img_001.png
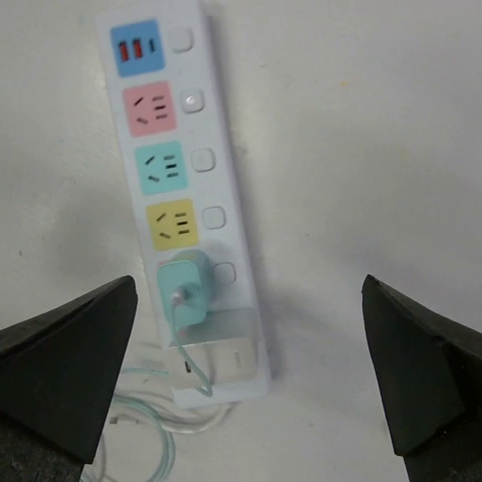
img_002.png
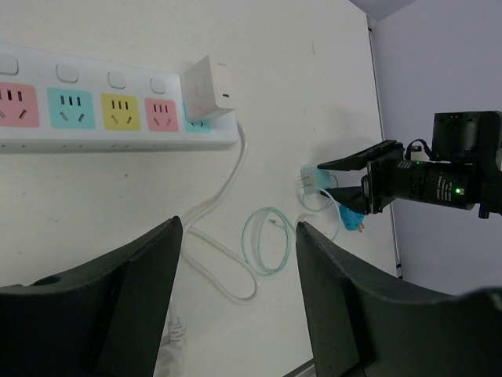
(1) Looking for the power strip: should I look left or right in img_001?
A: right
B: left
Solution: B
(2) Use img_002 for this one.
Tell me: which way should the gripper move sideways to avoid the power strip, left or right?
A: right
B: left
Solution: A
